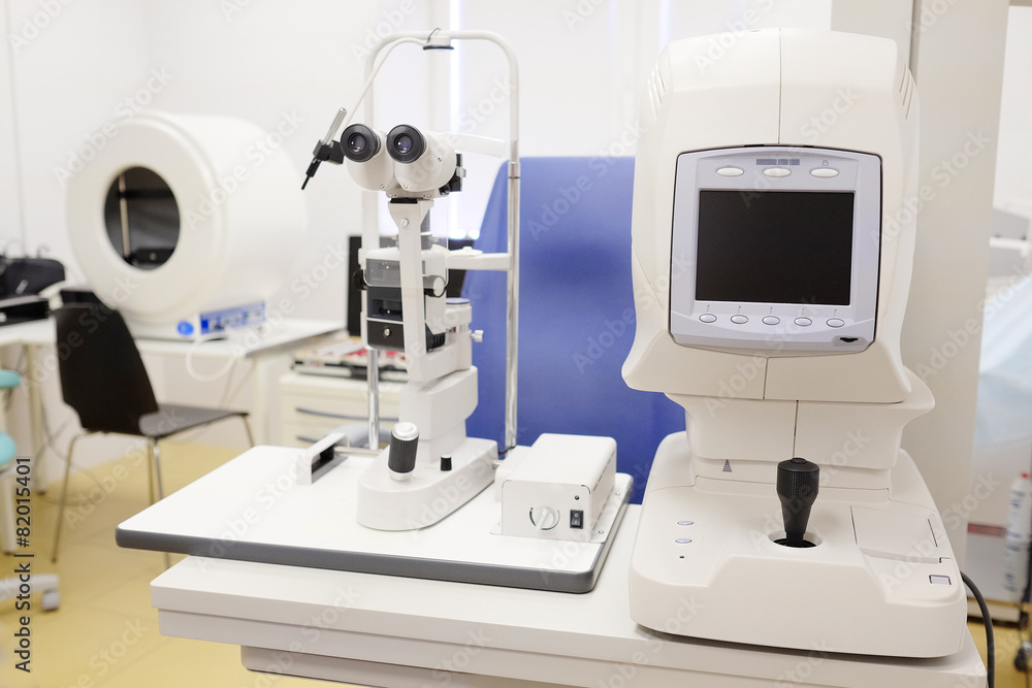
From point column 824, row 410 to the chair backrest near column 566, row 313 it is 18.4 inches.
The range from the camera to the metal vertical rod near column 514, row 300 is 46.3 inches.
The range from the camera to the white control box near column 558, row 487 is 41.1 inches.
